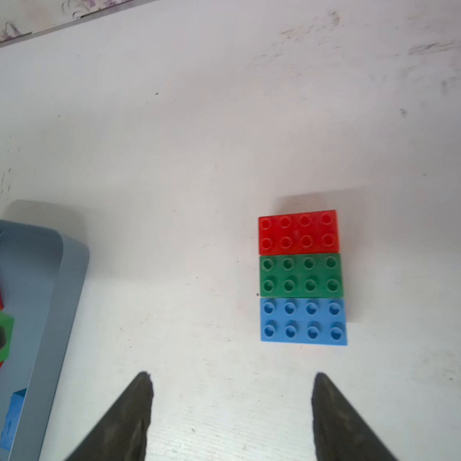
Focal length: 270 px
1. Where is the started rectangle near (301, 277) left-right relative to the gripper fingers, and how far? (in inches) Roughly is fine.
right 2 in
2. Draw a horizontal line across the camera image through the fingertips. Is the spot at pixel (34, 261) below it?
no
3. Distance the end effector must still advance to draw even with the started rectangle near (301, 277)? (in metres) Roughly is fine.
0.11 m
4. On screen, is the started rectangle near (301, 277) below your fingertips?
no
